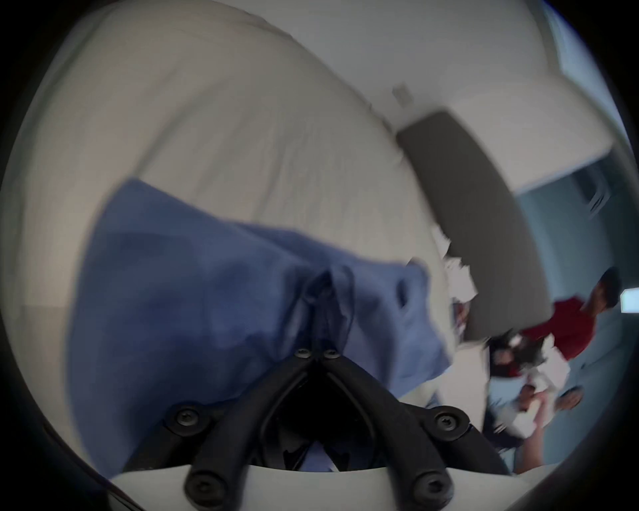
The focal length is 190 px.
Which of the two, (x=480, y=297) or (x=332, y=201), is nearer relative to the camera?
(x=332, y=201)

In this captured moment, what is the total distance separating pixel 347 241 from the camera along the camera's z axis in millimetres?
223

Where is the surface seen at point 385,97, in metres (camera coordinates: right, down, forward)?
(0.446, -1.082, 0.943)

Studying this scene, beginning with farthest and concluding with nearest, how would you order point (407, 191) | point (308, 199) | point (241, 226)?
point (407, 191)
point (308, 199)
point (241, 226)

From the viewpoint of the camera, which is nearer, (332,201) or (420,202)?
(332,201)

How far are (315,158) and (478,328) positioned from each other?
95.1 cm

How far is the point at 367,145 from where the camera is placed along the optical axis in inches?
17.72

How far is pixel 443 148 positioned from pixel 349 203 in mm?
1134

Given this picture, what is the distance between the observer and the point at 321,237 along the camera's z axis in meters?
0.19

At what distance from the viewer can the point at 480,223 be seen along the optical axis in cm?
70.4

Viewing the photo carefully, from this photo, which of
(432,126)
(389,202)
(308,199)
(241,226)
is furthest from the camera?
(432,126)

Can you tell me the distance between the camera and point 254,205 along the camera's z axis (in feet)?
0.47

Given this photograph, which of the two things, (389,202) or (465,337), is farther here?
(465,337)

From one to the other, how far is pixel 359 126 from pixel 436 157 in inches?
30.47

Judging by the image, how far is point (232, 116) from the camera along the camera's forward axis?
14.9cm

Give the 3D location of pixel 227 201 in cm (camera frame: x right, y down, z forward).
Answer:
(-6.8, -4.1, 12.7)

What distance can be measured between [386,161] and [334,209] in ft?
1.51

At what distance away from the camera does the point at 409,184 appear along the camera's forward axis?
2.267 feet

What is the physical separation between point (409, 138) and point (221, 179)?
1.44 meters

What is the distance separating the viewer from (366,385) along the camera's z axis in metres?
0.06

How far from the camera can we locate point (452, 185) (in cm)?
83.4

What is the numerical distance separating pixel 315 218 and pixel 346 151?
212 mm

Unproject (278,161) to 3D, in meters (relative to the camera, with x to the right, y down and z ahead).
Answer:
(-0.043, -0.098, 0.178)
